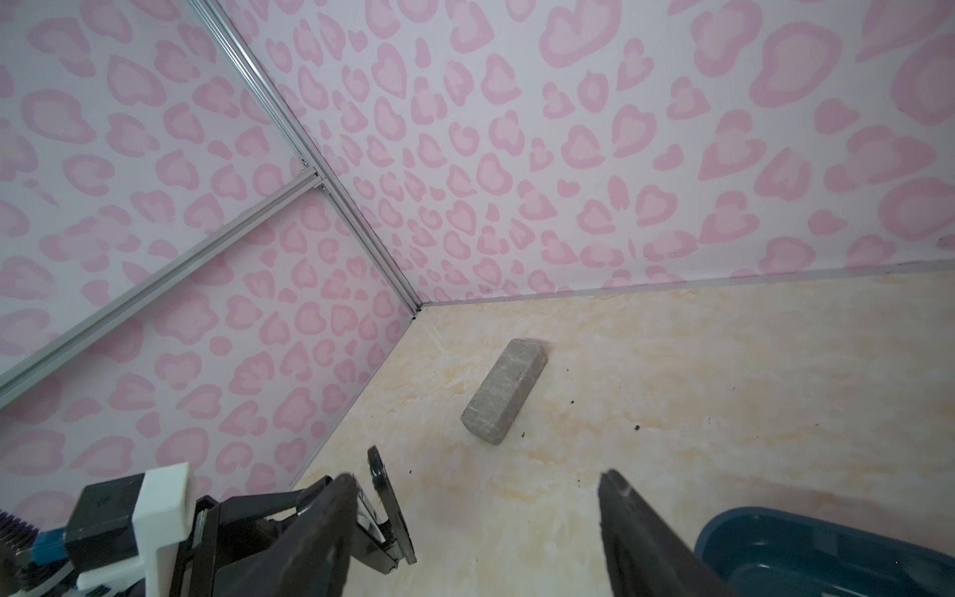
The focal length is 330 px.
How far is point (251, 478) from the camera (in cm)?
65.5
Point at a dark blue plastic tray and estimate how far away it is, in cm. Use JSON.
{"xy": [777, 554], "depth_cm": 26.1}
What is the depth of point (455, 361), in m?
0.670
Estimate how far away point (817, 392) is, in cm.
34.2
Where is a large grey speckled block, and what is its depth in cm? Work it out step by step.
Pixel: (499, 399)
Edges: (477, 436), (531, 340)
Apparent size = √((531 − 477)² + (436 − 340)²) = 110 px
Physical size ≈ 16.5 cm
Distance from the camera = focal length × physical size / apparent size = 330 × 16.5 / 110 = 49.5 cm
